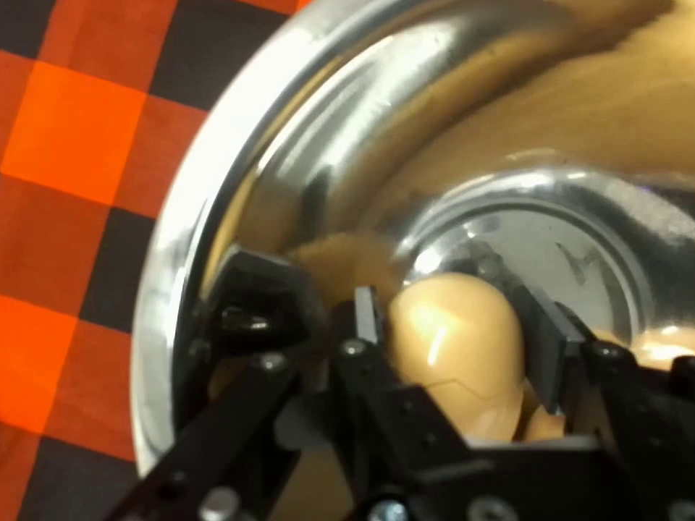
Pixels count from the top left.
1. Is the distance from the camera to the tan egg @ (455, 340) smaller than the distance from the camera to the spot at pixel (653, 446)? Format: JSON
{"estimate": false}
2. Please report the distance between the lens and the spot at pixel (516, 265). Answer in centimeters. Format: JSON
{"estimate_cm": 18.2}
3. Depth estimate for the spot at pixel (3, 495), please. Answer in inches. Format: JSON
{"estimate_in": 7.3}
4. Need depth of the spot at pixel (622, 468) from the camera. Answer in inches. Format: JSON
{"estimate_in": 3.3}
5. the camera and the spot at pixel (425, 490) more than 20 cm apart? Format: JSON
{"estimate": false}
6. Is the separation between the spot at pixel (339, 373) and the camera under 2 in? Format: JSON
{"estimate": false}
